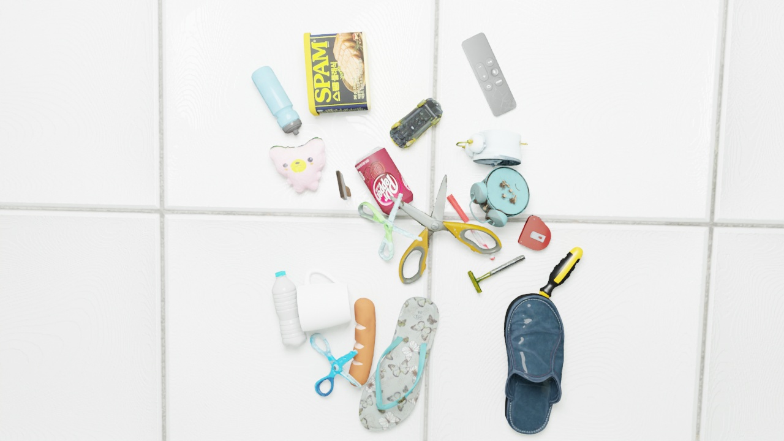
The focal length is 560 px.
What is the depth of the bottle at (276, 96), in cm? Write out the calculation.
Edges: (259, 68), (297, 134)
Real size ≈ 13.6 cm
Size in pixels = sqrt((297 - 259)^2 + (134 - 68)^2) = 76 px
Distance from the camera = focal length * real size / size in pixels = 560 * 13.6 / 76 = 100.2 cm
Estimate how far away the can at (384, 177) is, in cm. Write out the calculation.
Edges: (376, 150), (408, 203)
Real size ≈ 11.1 cm
Size in pixels = sqrt((408 - 376)^2 + (203 - 150)^2) = 62 px
Distance from the camera = focal length * real size / size in pixels = 560 * 11.1 / 62 = 100.3 cm
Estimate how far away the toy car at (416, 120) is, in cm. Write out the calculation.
Edges: (393, 142), (439, 103)
Real size ≈ 10.6 cm
Size in pixels = sqrt((439 - 393)^2 + (142 - 103)^2) = 60 px
Distance from the camera = focal length * real size / size in pixels = 560 * 10.6 / 60 = 98.9 cm
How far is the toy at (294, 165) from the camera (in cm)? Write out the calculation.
Edges: (269, 156), (326, 156)
Real size ≈ 10.1 cm
Size in pixels = 326 - 269 = 57 px
Distance from the camera = focal length * real size / size in pixels = 560 * 10.1 / 57 = 99.2 cm
